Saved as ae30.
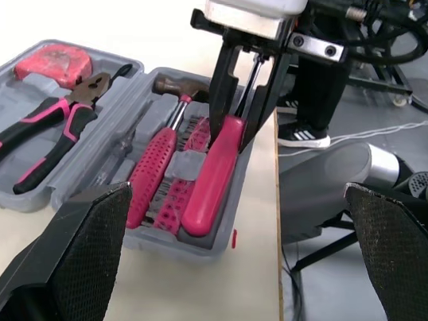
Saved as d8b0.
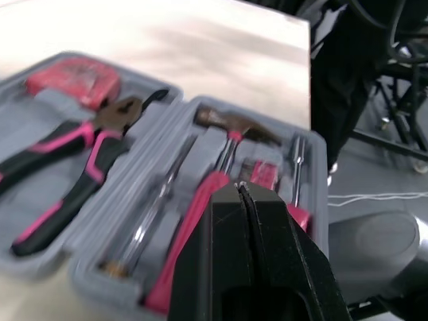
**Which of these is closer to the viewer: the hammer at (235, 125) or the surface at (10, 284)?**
surface at (10, 284)

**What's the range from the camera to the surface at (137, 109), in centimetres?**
24.9

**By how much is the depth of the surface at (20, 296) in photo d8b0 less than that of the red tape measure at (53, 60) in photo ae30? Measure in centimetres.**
17.5

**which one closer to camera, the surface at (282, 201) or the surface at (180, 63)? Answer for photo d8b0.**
surface at (282, 201)

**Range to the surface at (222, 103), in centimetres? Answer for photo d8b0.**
29.0

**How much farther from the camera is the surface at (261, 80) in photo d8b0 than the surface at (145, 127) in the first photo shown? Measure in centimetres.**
10.7

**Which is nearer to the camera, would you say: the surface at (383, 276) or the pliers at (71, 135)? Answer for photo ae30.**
surface at (383, 276)

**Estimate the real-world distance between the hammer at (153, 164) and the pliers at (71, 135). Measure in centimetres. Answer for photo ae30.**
7.4

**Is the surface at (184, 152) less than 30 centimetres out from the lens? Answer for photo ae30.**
Yes.

